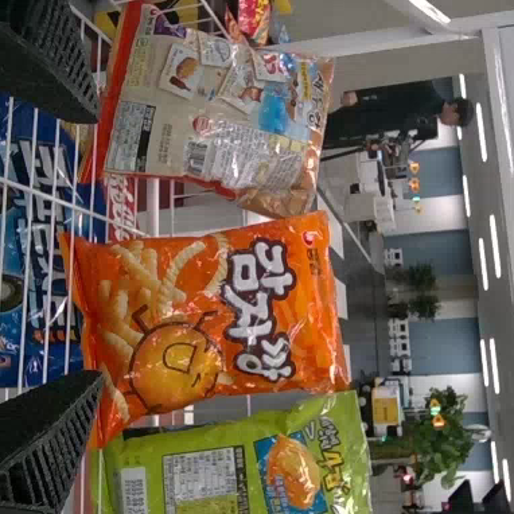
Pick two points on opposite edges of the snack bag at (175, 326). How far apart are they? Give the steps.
Actual size ≈ 21.1 cm
Endpoints: (83, 343), (333, 298)
Apparent size = √((333 - 83)² + (343 - 298)²) = 254 px
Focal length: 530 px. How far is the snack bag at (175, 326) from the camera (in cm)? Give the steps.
Depth = focal length · actual size / apparent size = 530 · 21.1 / 254 = 44.0 cm
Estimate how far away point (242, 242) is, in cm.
44.4
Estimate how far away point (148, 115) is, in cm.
43.9
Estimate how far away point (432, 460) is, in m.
7.148
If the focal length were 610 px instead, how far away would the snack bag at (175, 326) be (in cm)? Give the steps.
Depth = focal length · actual size / apparent size = 610 · 21.1 / 254 = 50.7 cm
